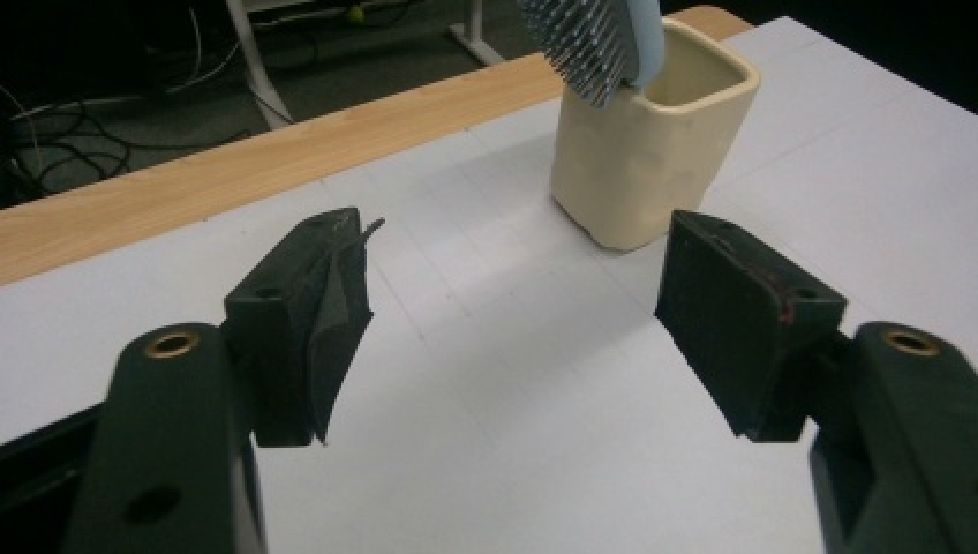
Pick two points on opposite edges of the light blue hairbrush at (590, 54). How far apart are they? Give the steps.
True size ≈ 5.4 cm
Edge pixels: (545, 54), (663, 54)
Size in pixels = 663 - 545 = 118 px
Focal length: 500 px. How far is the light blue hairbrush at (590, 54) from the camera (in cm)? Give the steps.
Distance = focal length × true size / size in pixels = 500 × 5.4 / 118 = 22.9 cm
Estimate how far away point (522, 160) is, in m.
0.376
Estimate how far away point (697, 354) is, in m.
0.099
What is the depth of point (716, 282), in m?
0.092
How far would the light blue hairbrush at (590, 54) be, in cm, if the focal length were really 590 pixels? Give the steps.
Distance = focal length × true size / size in pixels = 590 × 5.4 / 118 = 27.0 cm
